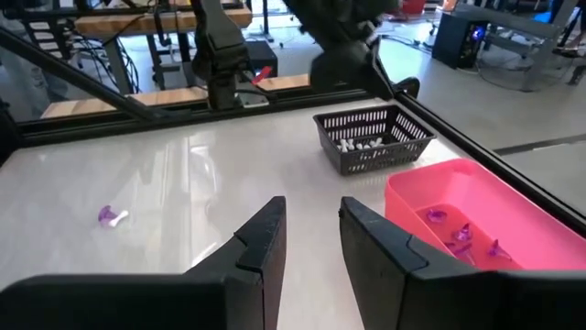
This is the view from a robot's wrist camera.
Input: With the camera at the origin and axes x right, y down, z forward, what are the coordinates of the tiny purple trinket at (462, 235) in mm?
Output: [199, 82, 344]
